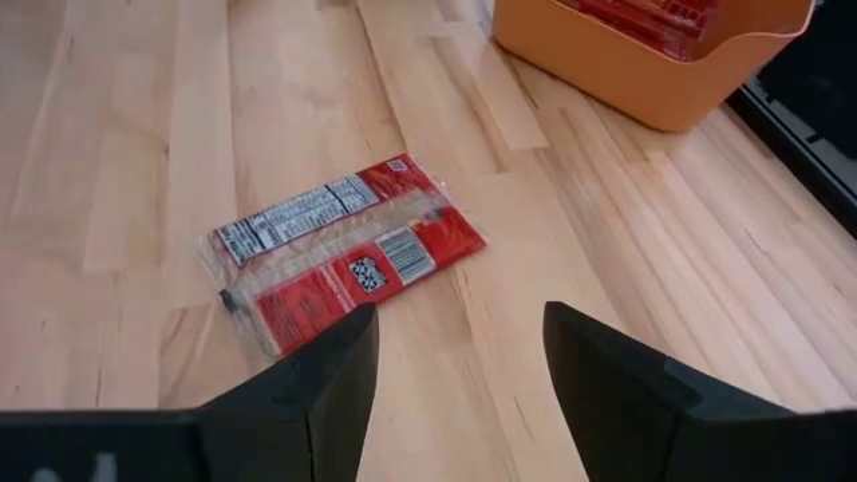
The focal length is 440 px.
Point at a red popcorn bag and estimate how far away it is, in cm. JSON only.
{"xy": [328, 252], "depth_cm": 29.2}
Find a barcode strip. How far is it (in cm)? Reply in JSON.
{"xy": [399, 245], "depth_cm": 30.3}
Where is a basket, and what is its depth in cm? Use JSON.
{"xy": [664, 91], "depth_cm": 40.0}
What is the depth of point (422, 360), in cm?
27.1
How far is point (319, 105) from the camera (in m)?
0.388
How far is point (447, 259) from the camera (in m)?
0.308
